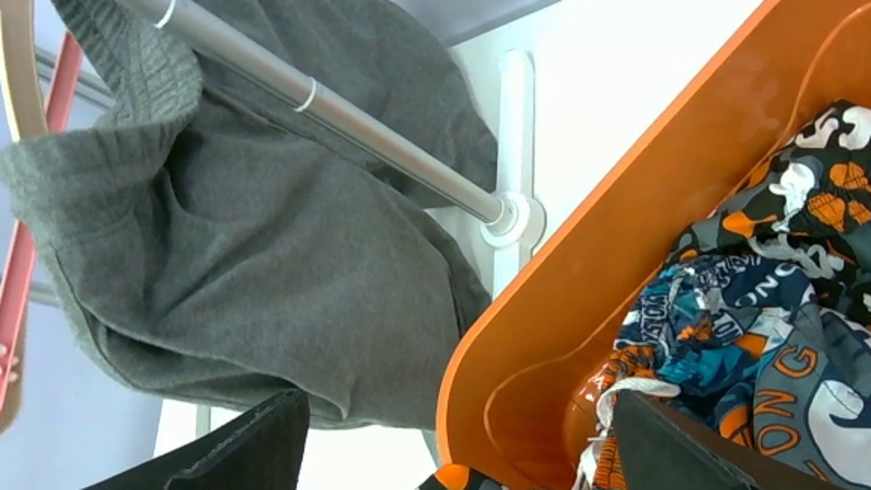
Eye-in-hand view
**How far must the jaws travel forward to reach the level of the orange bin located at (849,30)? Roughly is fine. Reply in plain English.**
Estimated 258 mm.

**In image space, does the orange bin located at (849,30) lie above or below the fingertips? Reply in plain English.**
The orange bin located at (849,30) appears above the fingertips in the 2D image.

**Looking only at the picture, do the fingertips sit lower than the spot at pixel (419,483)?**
No.

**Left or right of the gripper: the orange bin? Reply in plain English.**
Right, as far as I can tell.

